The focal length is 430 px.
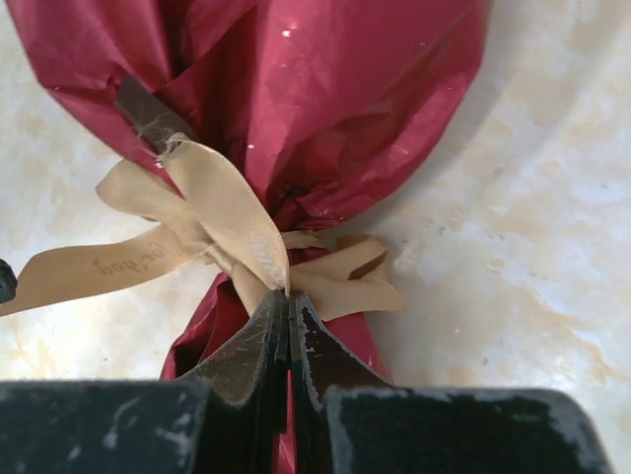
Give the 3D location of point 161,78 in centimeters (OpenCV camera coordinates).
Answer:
(-5.9, -6.0, 16.0)

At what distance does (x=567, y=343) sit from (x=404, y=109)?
132mm

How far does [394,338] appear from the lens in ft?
0.728

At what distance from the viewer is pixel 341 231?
0.761 ft

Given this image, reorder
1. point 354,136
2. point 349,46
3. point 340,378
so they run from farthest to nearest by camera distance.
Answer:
1. point 354,136
2. point 349,46
3. point 340,378

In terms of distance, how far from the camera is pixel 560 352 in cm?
20.1

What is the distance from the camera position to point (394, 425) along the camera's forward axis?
1.25 inches

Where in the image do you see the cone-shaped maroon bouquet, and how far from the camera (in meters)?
[315,99], 0.144 meters

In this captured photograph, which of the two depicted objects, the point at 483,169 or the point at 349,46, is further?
the point at 483,169

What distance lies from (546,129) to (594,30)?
1.99 inches

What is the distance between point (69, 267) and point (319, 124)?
5.02 inches

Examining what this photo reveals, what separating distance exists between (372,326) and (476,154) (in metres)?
0.102

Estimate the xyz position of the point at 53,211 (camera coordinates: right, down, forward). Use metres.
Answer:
(-0.184, -0.018, 0.290)

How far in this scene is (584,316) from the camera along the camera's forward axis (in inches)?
7.84

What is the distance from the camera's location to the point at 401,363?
0.723 feet

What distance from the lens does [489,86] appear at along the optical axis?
21.6 cm

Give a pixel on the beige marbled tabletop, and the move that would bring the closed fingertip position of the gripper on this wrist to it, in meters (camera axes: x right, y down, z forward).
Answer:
(592, 197), offset (0.138, -0.040, 0.052)

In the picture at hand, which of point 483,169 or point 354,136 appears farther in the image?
point 483,169

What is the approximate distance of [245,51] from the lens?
153 mm
